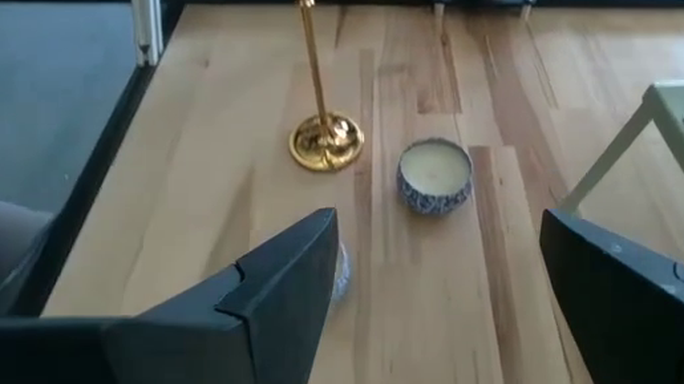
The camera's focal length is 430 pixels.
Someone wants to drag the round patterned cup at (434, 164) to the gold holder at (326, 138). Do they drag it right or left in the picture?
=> left
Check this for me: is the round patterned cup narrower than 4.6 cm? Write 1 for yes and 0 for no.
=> 0
